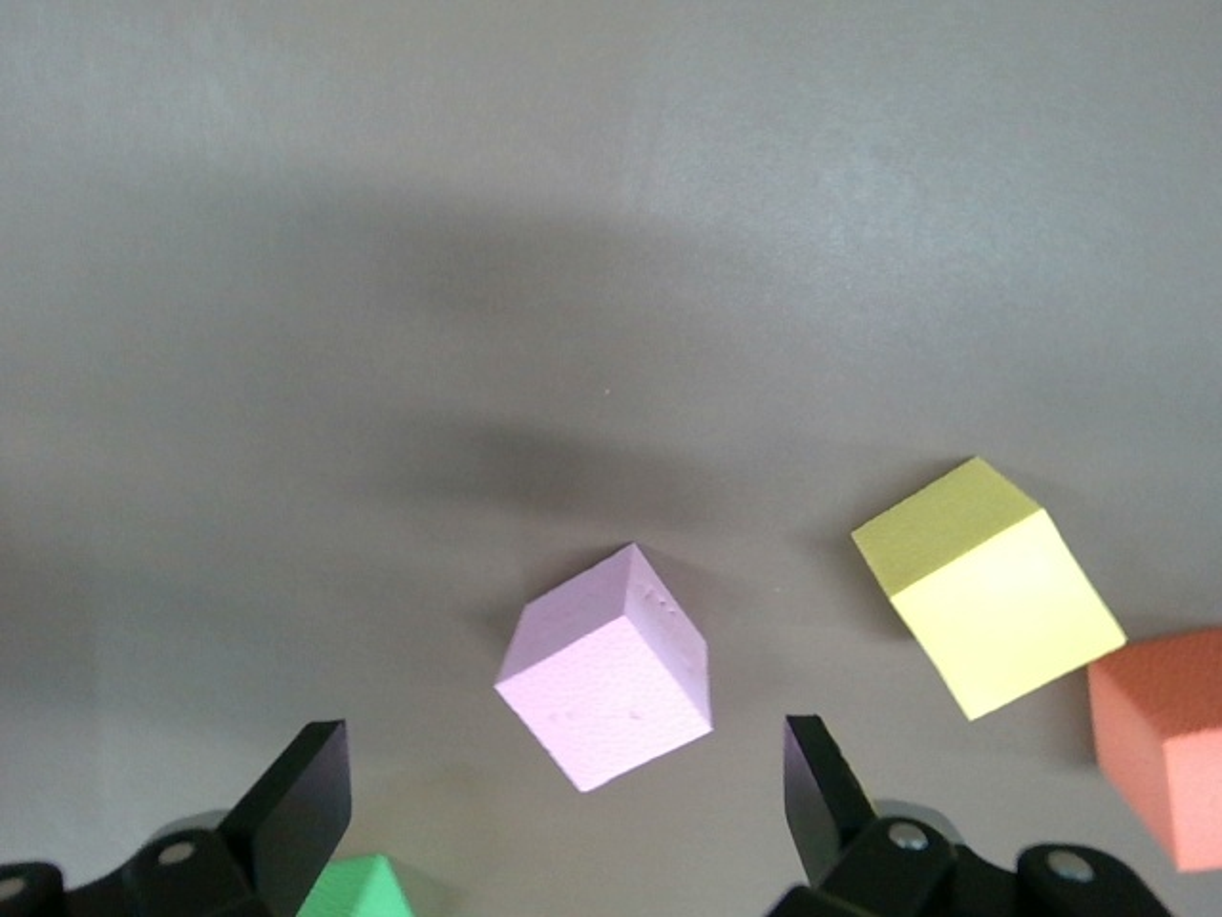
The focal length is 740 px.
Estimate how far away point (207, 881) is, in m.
0.10
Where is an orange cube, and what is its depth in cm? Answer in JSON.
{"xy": [1165, 736], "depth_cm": 27.1}
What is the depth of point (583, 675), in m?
0.28
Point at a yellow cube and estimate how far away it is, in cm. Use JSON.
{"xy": [991, 585], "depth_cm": 25.7}
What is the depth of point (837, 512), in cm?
31.3
